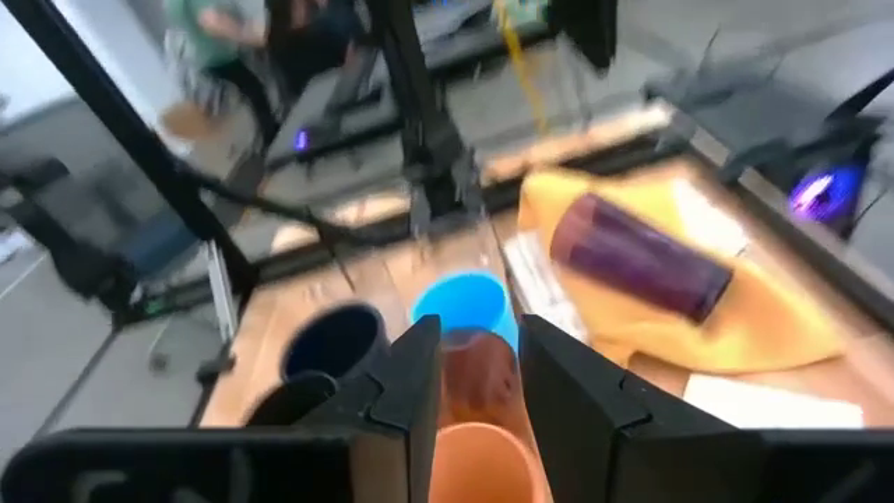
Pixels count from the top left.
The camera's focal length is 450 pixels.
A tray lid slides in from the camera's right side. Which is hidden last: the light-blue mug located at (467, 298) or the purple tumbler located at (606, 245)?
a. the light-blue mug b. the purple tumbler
a. the light-blue mug
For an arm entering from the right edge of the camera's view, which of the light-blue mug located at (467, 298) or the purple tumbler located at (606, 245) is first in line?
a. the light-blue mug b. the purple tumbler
b. the purple tumbler
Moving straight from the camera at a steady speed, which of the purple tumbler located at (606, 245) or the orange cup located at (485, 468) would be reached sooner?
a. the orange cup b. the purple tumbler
a. the orange cup
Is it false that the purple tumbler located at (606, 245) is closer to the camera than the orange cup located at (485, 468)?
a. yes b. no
a. yes
